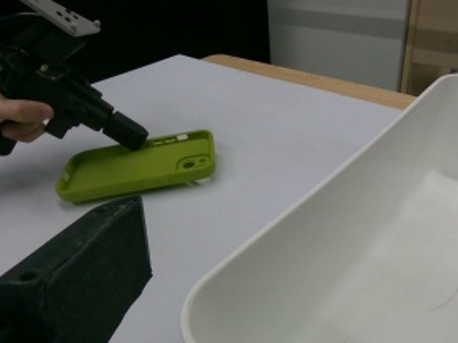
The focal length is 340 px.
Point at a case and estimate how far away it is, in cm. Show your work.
Pixel: (138, 163)
Edges: (57, 181), (213, 153)
Size in pixels = √((213 − 57)² + (181 − 153)²) = 158 px
Physical size ≈ 15.2 cm
Distance from the camera = focal length × physical size ÷ size in pixels = 340 × 15.2 ÷ 158 = 32.7 cm
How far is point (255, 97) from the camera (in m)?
0.508
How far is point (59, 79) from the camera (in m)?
0.323
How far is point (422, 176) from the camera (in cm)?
30.0
